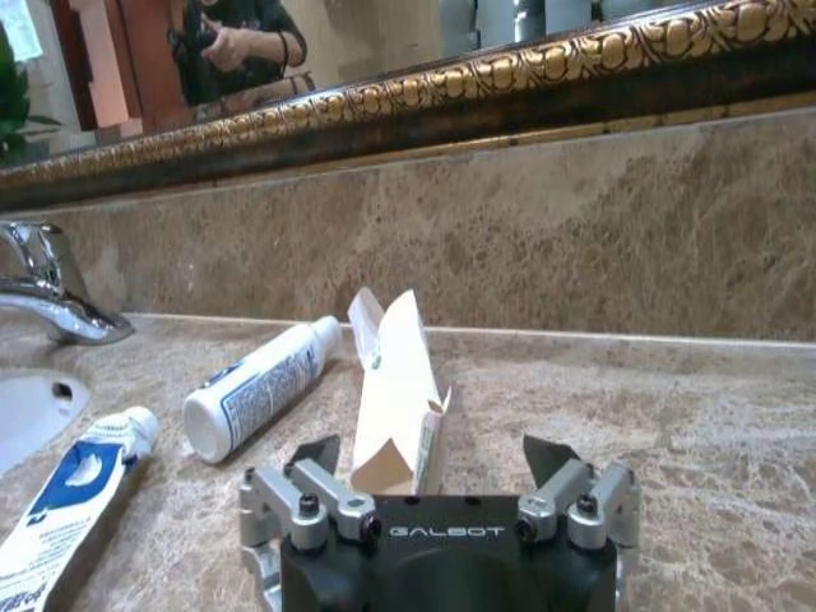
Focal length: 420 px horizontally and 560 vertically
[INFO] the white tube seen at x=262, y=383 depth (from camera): 28.9 cm.
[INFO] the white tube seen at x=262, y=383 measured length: 13.8 cm.
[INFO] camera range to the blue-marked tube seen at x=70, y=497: 22.3 cm.
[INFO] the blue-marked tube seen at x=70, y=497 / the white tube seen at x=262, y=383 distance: 11.1 cm.
